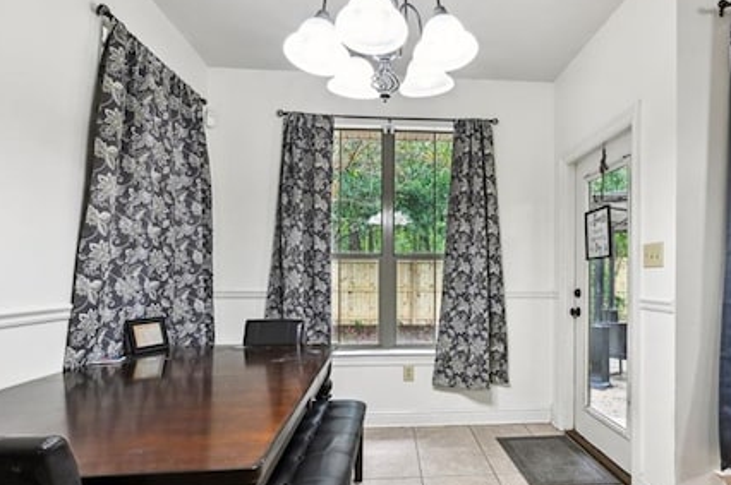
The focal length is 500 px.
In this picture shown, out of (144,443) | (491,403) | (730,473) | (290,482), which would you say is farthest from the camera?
(491,403)

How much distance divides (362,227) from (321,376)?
2.00m

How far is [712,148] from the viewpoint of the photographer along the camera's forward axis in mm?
2037

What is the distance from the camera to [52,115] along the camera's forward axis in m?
2.19

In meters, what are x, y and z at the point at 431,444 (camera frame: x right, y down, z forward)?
(0.45, 1.35, 3.17)

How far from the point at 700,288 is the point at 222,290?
3047 mm

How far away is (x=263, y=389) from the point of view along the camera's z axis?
1654 mm

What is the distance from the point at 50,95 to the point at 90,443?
1.56 meters

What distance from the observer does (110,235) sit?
2.42 meters

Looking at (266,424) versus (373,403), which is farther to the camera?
(373,403)

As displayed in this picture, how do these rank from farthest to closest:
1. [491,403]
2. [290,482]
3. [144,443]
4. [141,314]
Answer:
[491,403] → [141,314] → [290,482] → [144,443]

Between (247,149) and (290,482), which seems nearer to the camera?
(290,482)

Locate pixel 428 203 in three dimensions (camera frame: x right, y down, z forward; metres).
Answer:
(0.51, -0.30, 3.89)

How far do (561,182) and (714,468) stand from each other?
216 cm

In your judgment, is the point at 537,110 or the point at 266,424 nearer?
the point at 266,424

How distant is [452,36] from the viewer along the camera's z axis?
1707mm

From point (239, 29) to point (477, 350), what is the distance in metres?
2.62

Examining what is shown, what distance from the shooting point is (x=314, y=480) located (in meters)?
1.51

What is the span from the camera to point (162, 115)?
2894mm

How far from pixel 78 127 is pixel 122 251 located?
57cm

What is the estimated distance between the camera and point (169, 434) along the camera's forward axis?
1199 mm

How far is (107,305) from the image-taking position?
2.38 m

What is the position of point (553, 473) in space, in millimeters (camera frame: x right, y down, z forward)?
(1068, 1316, 2607)
